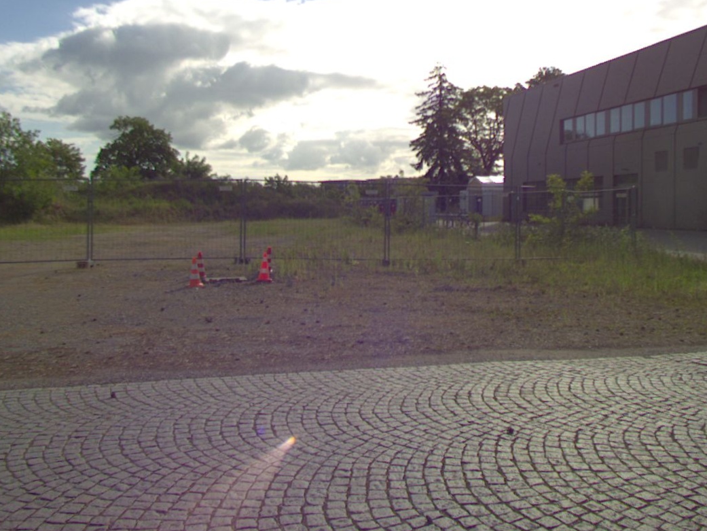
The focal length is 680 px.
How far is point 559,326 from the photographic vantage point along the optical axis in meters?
8.53

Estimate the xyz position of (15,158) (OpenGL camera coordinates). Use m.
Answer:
(-24.16, 7.50, -48.44)

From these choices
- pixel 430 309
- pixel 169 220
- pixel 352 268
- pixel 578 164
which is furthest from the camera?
pixel 169 220

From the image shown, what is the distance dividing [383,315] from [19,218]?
46226mm

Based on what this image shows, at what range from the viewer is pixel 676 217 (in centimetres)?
3502

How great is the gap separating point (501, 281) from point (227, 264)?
274 inches

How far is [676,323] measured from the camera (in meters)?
9.10

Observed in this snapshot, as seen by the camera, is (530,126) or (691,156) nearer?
(691,156)

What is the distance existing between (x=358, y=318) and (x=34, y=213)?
47.0 meters

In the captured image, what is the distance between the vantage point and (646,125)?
37.1 metres

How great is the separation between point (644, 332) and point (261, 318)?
4.89 metres

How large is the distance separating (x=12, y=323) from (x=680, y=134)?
34.0 meters

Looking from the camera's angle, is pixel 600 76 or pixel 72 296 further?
pixel 600 76

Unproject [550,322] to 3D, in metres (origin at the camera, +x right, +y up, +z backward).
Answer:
(2.63, -0.73, -9.09)

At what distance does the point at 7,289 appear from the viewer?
12.4 m

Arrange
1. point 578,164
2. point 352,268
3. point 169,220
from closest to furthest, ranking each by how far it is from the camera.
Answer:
point 352,268
point 578,164
point 169,220

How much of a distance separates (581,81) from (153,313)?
3963 centimetres

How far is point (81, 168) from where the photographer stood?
7753cm

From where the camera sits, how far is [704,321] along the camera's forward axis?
917 centimetres

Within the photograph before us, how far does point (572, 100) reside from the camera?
44.0 m

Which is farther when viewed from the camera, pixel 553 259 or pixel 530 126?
pixel 530 126

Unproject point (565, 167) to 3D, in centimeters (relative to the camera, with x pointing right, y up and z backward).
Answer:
(1442, 650, -4549)

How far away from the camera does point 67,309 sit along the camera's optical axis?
10144mm
